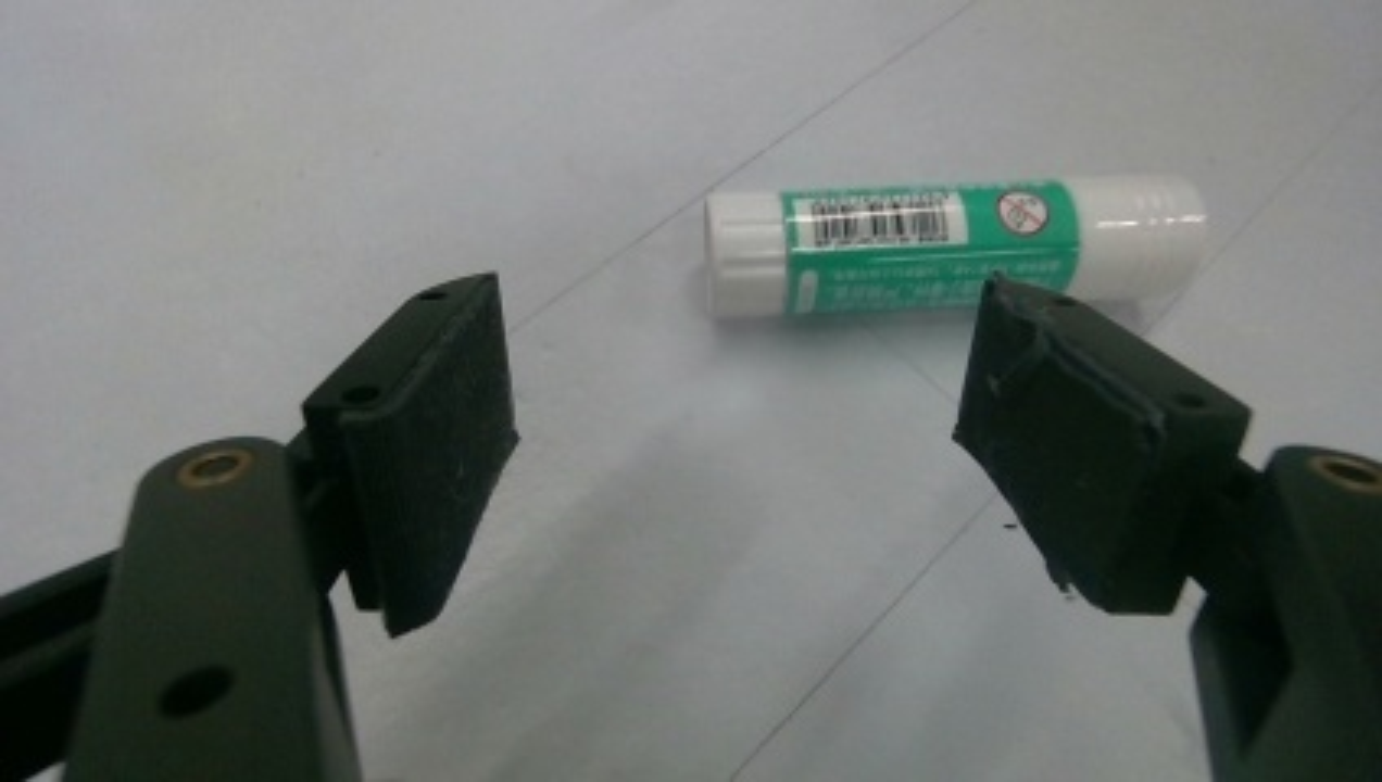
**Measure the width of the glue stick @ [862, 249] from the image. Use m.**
approx. 0.023 m

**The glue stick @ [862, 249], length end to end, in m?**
approx. 0.096 m

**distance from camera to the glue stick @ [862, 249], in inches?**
approx. 5.3 in

